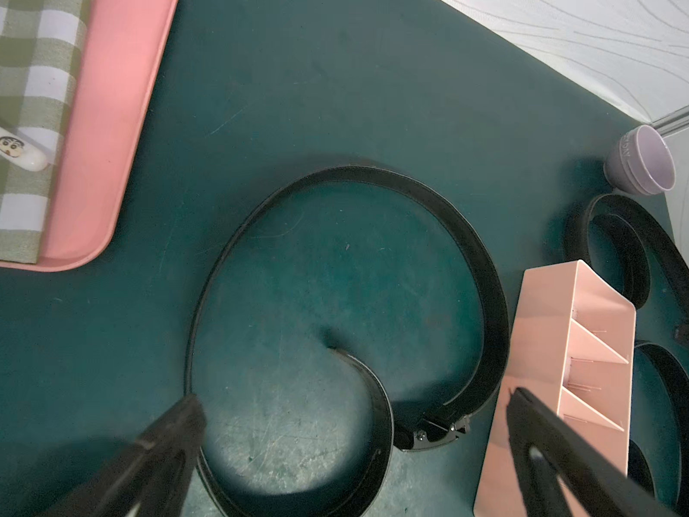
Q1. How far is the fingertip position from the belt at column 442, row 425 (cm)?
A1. 23.0 cm

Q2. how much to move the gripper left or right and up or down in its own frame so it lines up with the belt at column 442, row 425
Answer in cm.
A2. right by 9.3 cm / down by 17.6 cm

